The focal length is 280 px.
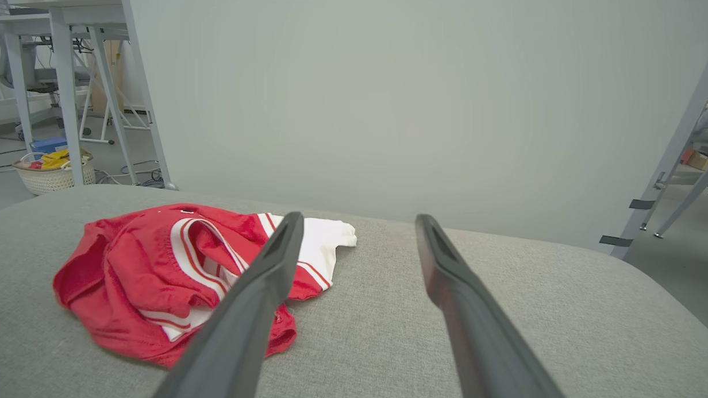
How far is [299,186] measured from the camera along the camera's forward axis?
74.0 centimetres

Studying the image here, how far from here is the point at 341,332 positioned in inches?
10.35

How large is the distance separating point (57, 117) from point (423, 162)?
3.203 metres

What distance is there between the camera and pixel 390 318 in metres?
0.281

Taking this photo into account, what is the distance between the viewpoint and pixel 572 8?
0.466 metres

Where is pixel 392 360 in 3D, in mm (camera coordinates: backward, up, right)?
(-242, -139, 33)

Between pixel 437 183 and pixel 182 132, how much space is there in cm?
68.7

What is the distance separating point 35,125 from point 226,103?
270.3 centimetres

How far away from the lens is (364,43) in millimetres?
562

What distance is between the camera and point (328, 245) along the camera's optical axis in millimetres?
351

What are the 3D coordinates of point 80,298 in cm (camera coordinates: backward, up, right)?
(-25.3, -9.5, -25.9)

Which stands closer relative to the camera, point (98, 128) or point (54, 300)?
point (54, 300)

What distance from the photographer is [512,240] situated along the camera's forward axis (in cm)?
46.6

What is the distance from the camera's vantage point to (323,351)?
24.6cm

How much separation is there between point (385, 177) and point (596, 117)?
1.401 ft

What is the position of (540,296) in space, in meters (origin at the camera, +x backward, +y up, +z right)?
(-0.330, -0.114, 0.219)

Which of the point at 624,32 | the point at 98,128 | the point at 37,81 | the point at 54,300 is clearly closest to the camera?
the point at 54,300

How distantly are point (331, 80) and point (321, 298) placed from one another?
0.477 m

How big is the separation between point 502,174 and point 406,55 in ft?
1.060

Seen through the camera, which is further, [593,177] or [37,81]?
[37,81]

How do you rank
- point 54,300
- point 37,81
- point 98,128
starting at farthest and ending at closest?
point 98,128 > point 37,81 > point 54,300

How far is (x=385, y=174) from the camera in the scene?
2.202 feet

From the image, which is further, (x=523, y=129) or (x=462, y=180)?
(x=462, y=180)
